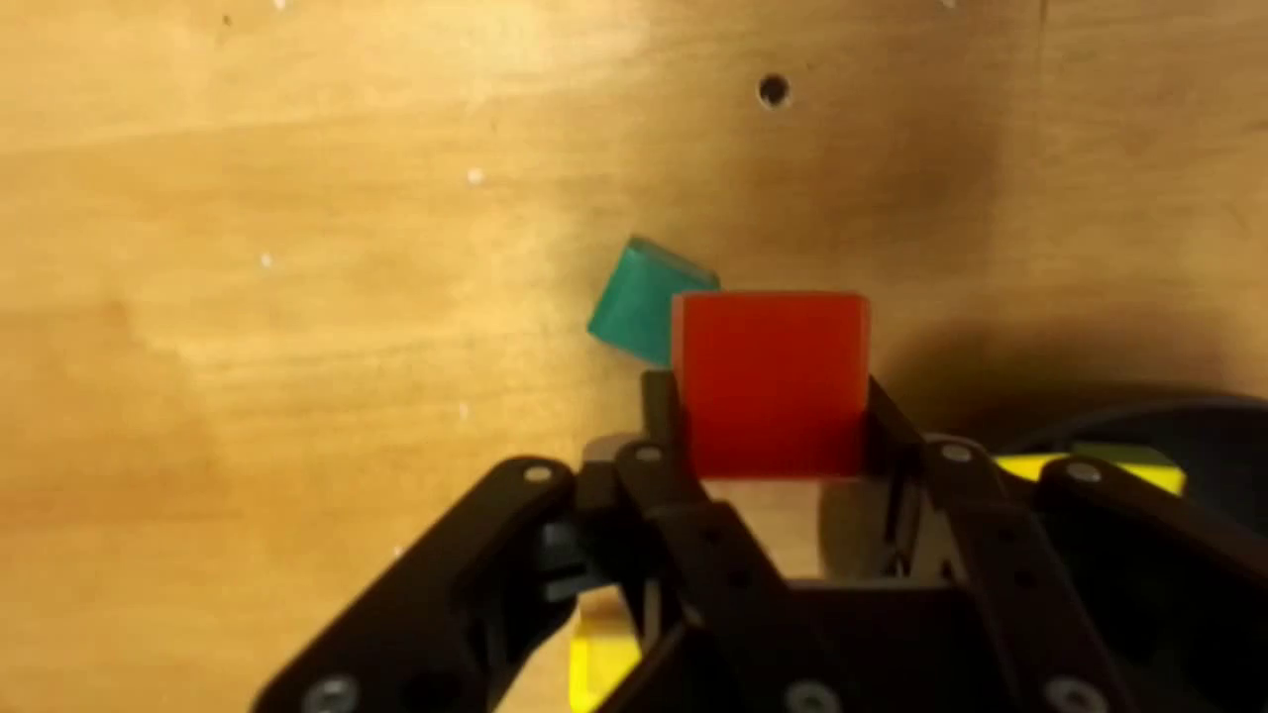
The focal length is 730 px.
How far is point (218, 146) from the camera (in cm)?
25.0
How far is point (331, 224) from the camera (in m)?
0.256
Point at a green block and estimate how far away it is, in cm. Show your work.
Pixel: (631, 323)
Endpoints: (630, 351), (678, 256)
Span in pixels = √((678 − 630)² + (351 − 256)²) = 106 px
Actual span ≈ 3.4 cm
Distance = focal length × actual span ÷ span in pixels = 730 × 3.4 ÷ 106 = 23.4 cm
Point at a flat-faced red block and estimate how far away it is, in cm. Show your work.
Pixel: (768, 345)
Endpoints: (678, 385), (867, 385)
Span in pixels = 867 − 678 = 189 px
Actual span ≈ 3.9 cm
Distance = focal length × actual span ÷ span in pixels = 730 × 3.9 ÷ 189 = 15.1 cm
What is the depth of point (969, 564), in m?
0.091
